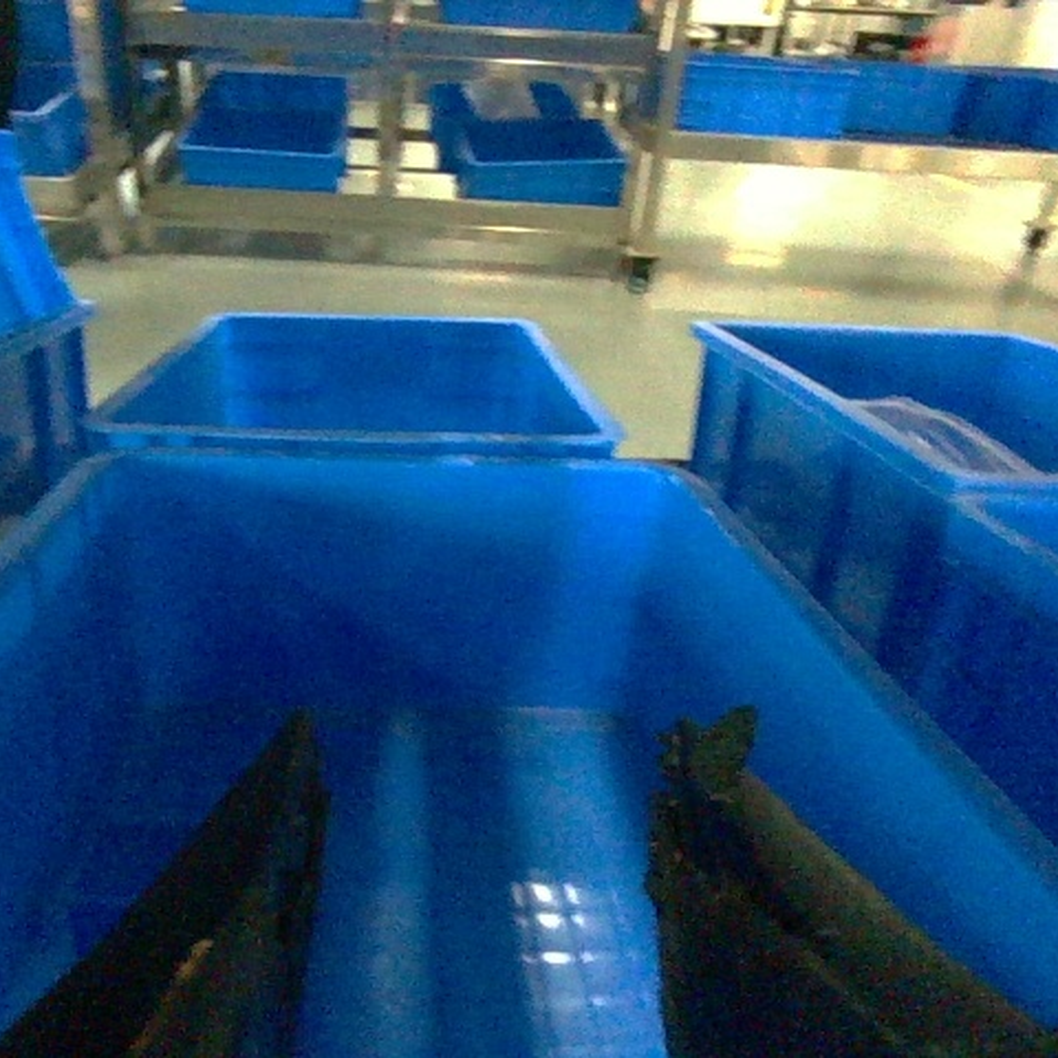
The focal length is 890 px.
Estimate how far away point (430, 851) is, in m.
0.438
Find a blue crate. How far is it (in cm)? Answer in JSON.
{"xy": [285, 384], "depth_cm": 90.5}
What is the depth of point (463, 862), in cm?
43.3
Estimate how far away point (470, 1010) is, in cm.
36.3
